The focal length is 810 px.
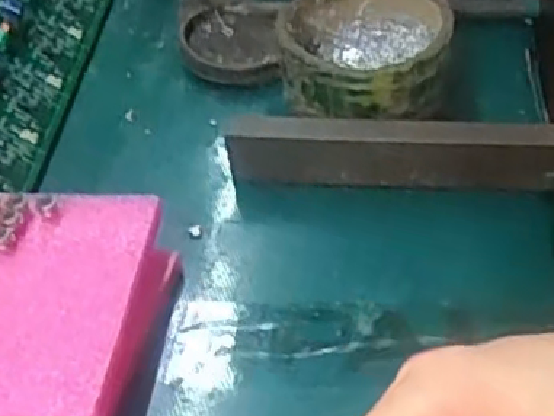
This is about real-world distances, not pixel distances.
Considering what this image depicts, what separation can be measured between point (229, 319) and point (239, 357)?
0.020 metres

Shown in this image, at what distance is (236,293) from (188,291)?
21mm

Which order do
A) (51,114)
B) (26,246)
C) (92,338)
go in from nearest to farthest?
(92,338) < (26,246) < (51,114)

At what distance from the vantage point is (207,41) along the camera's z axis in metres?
0.488

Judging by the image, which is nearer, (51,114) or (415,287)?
(415,287)

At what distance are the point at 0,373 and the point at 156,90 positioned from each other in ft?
0.677

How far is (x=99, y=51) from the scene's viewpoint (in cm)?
50.2

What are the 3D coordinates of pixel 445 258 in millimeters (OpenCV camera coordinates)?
(77, 23, 366)

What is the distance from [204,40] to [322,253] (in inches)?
6.85

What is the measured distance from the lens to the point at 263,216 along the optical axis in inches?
15.66

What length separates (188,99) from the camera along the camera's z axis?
46.4 cm

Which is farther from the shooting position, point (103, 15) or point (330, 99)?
point (103, 15)

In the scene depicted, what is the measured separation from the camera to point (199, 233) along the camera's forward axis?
1.280 ft

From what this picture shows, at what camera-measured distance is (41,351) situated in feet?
1.023

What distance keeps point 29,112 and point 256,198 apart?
128mm

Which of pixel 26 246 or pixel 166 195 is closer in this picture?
pixel 26 246

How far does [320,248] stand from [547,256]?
106mm

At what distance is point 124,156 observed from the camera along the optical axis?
0.437 meters

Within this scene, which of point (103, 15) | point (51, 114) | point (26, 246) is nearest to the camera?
point (26, 246)

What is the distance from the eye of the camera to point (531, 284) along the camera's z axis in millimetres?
355

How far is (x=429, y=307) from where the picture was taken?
0.346 m

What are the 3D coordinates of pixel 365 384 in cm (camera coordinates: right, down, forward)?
(3.5, 7.1, 31.9)

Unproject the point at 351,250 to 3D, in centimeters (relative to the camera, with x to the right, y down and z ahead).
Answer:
(3.4, 2.0, 37.3)
